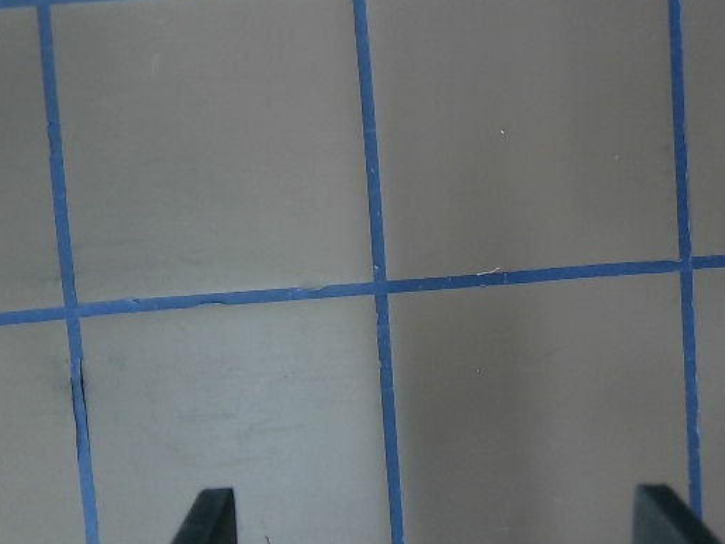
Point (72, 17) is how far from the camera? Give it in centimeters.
50.0 cm
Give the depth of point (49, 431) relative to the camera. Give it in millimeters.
519 mm
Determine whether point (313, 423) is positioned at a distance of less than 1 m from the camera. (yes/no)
yes
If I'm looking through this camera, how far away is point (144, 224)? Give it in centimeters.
50.8 cm
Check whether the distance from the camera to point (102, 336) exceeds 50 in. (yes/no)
no
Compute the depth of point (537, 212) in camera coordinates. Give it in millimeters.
504 mm
